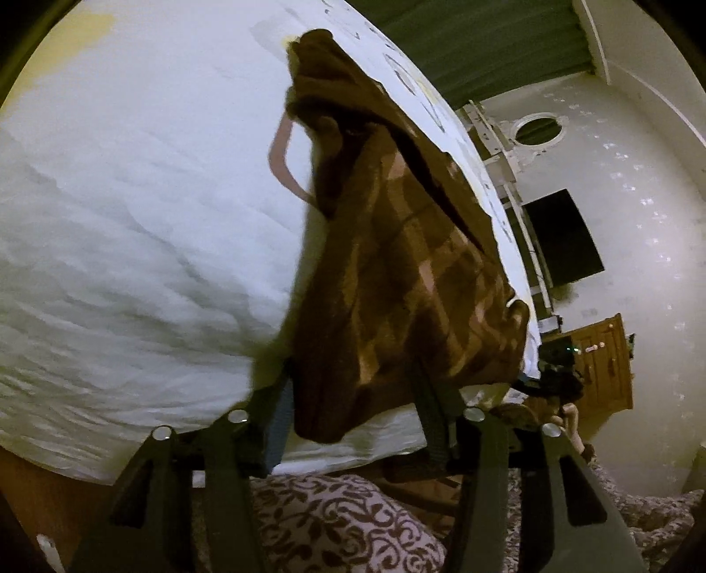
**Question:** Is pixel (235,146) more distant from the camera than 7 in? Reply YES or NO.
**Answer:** NO

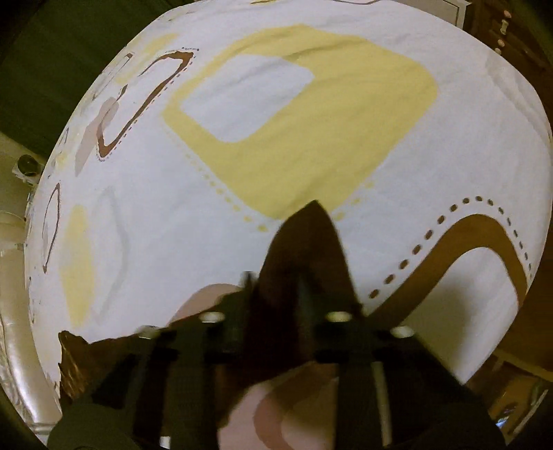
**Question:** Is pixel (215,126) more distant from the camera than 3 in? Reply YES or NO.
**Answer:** YES

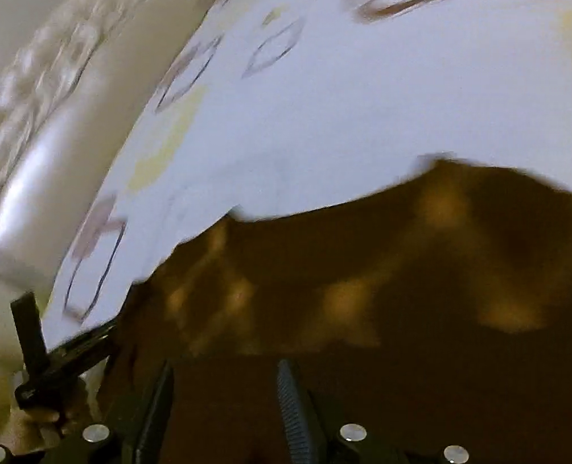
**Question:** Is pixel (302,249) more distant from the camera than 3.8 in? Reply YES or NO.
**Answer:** YES

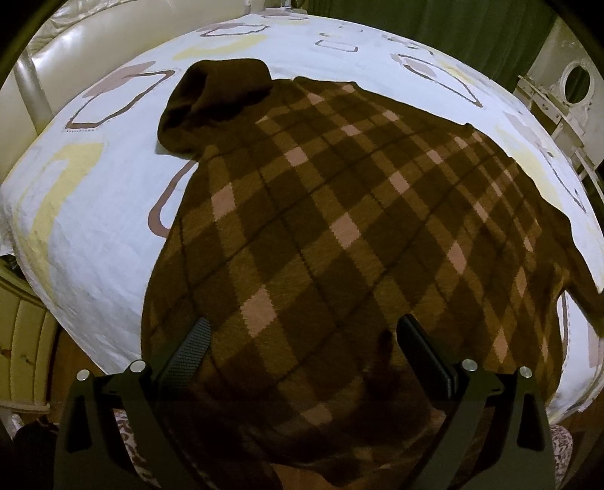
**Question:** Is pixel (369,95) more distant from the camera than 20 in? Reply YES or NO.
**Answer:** NO

